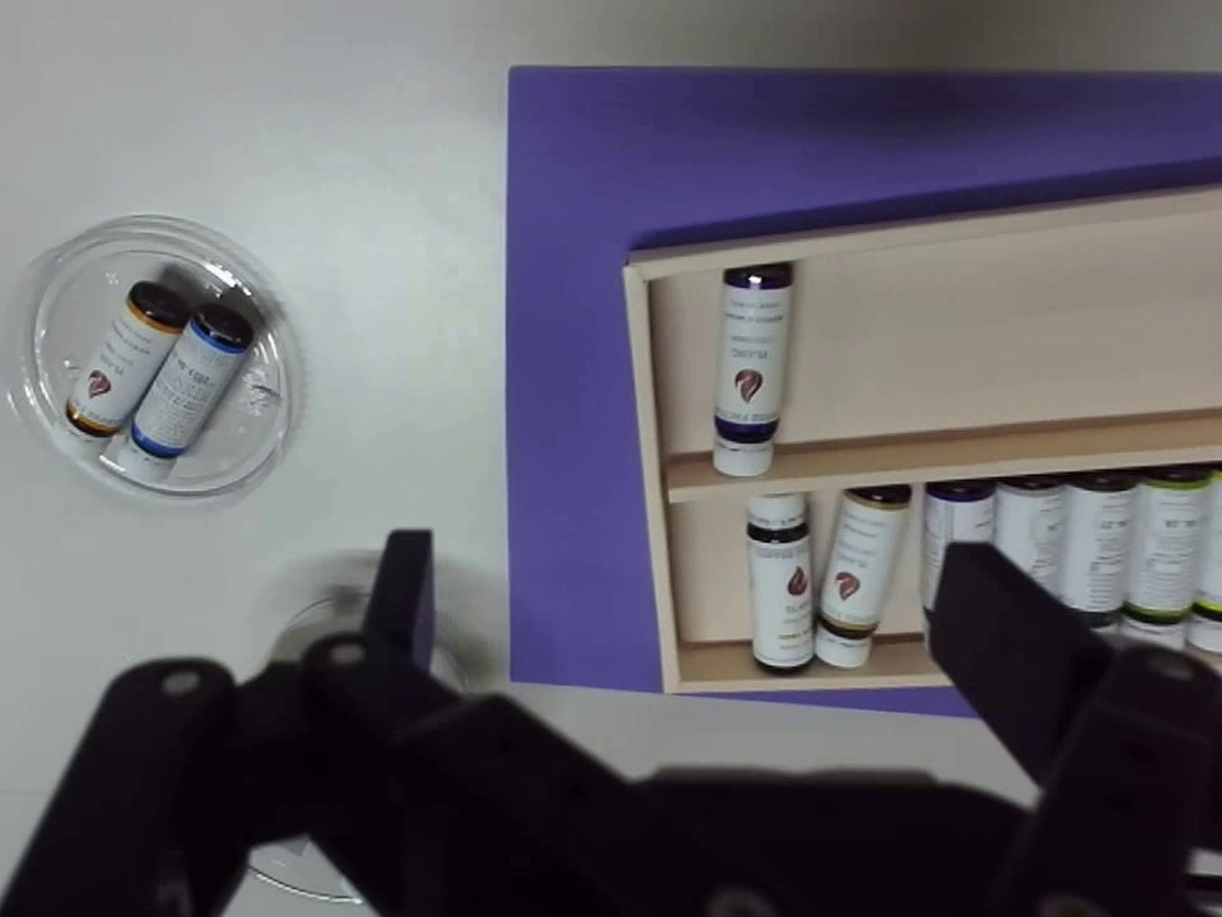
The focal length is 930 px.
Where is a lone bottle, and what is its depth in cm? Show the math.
Position in the image: (751, 350)
Opposite edges: (745, 476), (759, 265)
Apparent size = √((759 - 745)² + (476 - 265)²) = 211 px
Physical size ≈ 7.9 cm
Distance = focal length × physical size / apparent size = 930 × 7.9 / 211 = 34.8 cm
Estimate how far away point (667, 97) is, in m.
0.325
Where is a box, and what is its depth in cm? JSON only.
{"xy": [1044, 333], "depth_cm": 33.8}
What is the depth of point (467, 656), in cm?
42.8
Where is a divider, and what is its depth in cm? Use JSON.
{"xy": [968, 448], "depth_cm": 34.7}
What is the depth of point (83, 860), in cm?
8.2
